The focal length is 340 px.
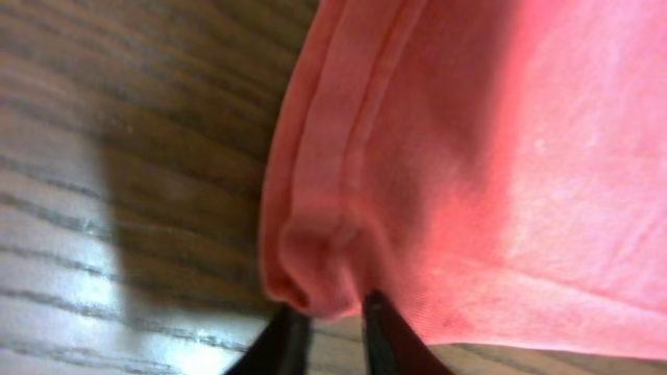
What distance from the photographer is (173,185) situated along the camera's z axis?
79 millimetres

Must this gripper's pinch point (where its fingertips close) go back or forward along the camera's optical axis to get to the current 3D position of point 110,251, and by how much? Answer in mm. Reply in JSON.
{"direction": "back", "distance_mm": 17}

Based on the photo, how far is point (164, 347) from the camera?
8.8cm

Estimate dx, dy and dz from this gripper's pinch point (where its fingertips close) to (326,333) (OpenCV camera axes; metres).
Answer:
(-0.002, 0.011, 0.007)

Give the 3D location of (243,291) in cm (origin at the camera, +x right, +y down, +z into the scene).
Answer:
(-2.5, 2.8, 9.1)

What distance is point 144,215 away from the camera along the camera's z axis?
0.258 ft

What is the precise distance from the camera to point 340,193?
9.0 cm

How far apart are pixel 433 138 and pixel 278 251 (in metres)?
0.052

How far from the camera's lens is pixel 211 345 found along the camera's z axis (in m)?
0.092

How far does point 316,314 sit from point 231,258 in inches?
1.13

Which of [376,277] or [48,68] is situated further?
[376,277]

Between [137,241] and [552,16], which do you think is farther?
[552,16]

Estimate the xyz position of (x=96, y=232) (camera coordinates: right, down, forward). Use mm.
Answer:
(-55, 10, 76)

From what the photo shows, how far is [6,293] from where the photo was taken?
0.074 m

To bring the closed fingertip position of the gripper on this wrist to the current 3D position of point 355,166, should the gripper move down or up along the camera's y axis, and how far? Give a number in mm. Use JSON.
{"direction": "up", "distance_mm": 39}

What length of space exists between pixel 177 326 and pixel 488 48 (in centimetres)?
11.4

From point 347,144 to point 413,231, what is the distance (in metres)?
0.033

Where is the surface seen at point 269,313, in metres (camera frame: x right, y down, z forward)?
(-0.019, 0.035, 0.095)

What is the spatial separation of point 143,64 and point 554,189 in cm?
13.0

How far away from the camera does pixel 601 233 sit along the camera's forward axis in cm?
13.1

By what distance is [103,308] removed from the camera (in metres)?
0.081

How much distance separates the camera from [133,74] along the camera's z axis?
71 mm

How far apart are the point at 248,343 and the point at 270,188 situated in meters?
0.046

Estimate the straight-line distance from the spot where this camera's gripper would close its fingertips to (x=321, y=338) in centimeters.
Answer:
1.4

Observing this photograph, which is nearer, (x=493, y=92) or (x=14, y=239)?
(x=14, y=239)
